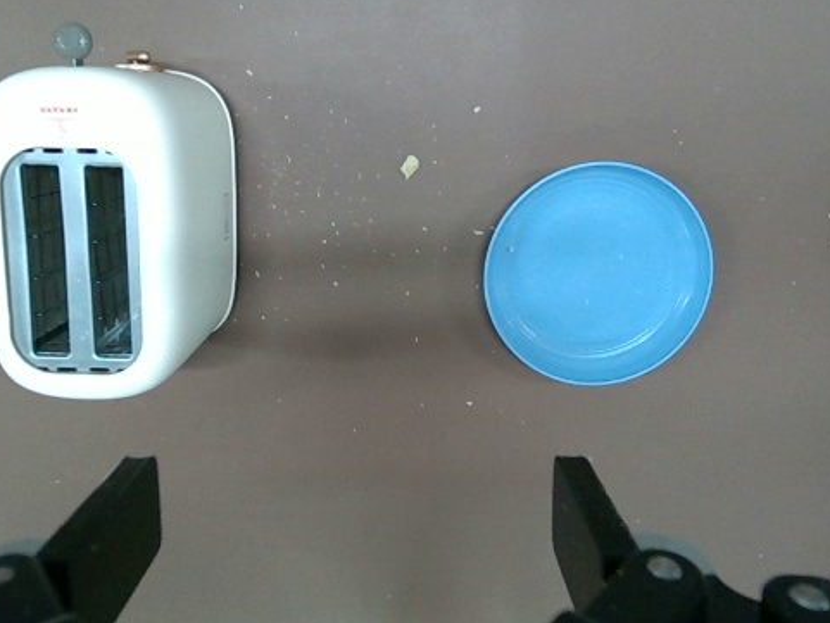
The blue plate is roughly 0.195 metres across.
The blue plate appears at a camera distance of 0.587 metres.
